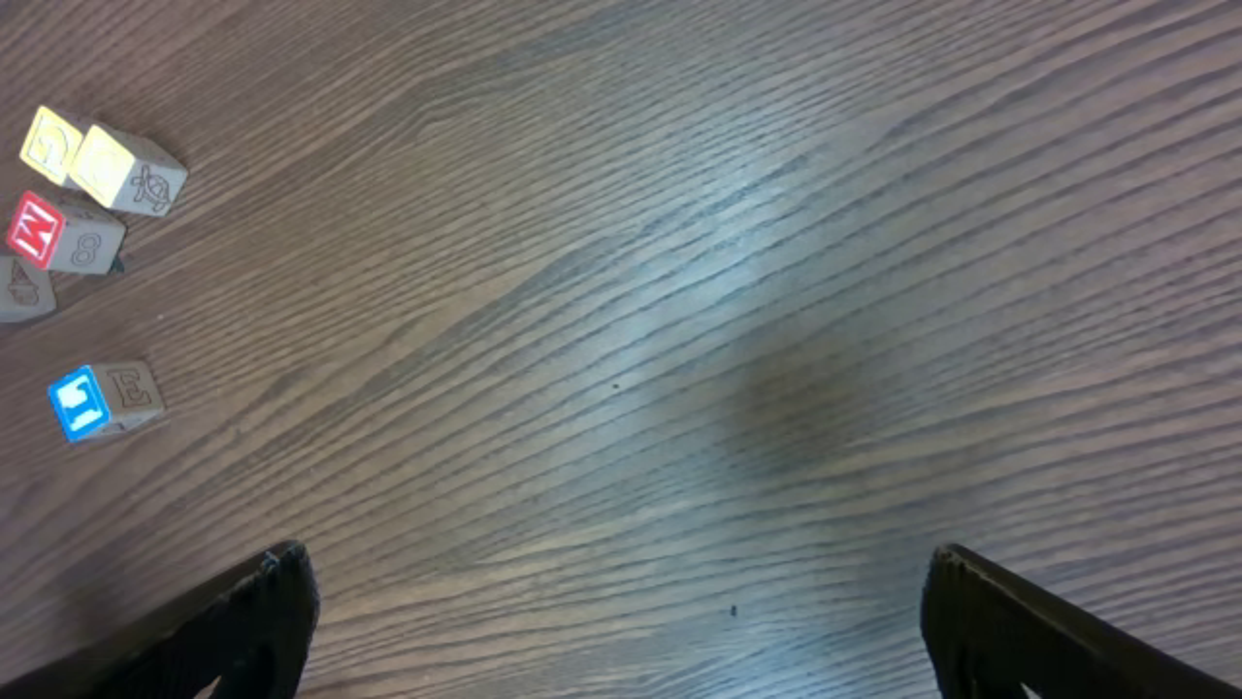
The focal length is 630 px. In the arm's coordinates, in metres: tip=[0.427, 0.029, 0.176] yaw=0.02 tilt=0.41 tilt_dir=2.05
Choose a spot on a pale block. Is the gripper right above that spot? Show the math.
Pale block: at (59, 127)
Going straight down, the gripper lands at: (697, 403)
Gap right in the image ~ -0.308 m
Gap up in the image ~ 0.126 m
Image right, in the arm's axes = (cos(yaw), sin(yaw)) = (cos(0.02), sin(0.02)) = (1.000, 0.020)
Image up, in the arm's axes = (-sin(yaw), cos(yaw)) = (-0.020, 1.000)
Move = gap right * image right + gap up * image up = -0.308 * (1.000, 0.020) + 0.126 * (-0.020, 1.000) = (-0.311, 0.120) m
Target = tip + move = (0.427, 0.029) + (-0.311, 0.120) = (0.116, 0.149) m
Distance to move = sqrt((-0.311)**2 + 0.120**2) = 0.333 m
Lined up (within 0.02 m)? 0.333 >= 0.02, so no
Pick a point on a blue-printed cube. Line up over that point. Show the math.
Blue-printed cube: at (105, 399)
Going straight down, the gripper lands at: (697, 403)
Gap right in the image ~ -0.287 m
Gap up in the image ~ -0.005 m
Image right, in the arm's axes = (cos(yaw), sin(yaw)) = (cos(0.02), sin(0.02)) = (1.000, 0.020)
Image up, in the arm's axes = (-sin(yaw), cos(yaw)) = (-0.020, 1.000)
Move = gap right * image right + gap up * image up = -0.287 * (1.000, 0.020) + (-0.005) * (-0.020, 1.000) = (-0.287, -0.011) m
Target = tip + move = (0.427, 0.029) + (-0.287, -0.011) = (0.140, 0.018) m
Distance to move = sqrt((-0.287)**2 + (-0.011)**2) = 0.287 m
Lined up already (within 0.02 m)? 0.287 >= 0.02, so no
